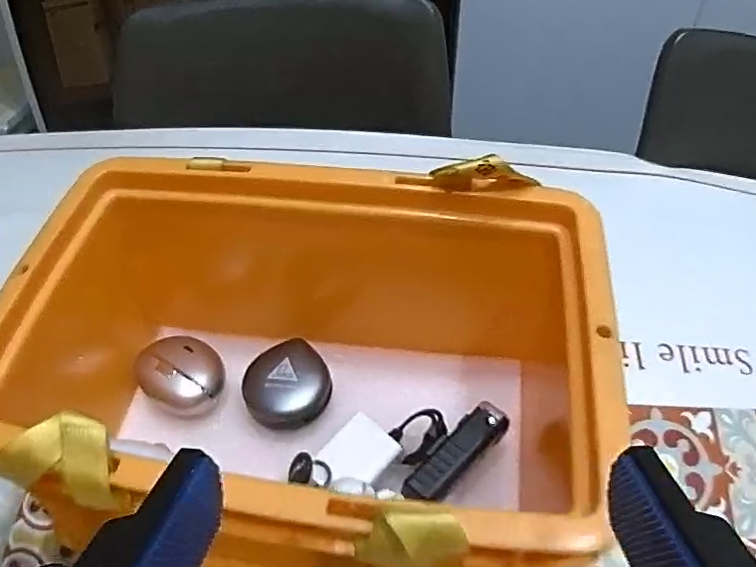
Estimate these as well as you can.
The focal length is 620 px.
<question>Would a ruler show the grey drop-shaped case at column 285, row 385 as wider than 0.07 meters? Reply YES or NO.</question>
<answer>NO.</answer>
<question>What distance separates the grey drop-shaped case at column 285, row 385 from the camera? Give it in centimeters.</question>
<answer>I'd estimate 36 centimeters.</answer>
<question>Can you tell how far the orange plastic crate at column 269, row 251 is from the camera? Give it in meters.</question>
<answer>It's about 0.35 meters away.</answer>
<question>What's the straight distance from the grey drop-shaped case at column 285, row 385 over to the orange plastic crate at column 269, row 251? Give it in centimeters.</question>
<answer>Best guess: 8 centimeters.</answer>
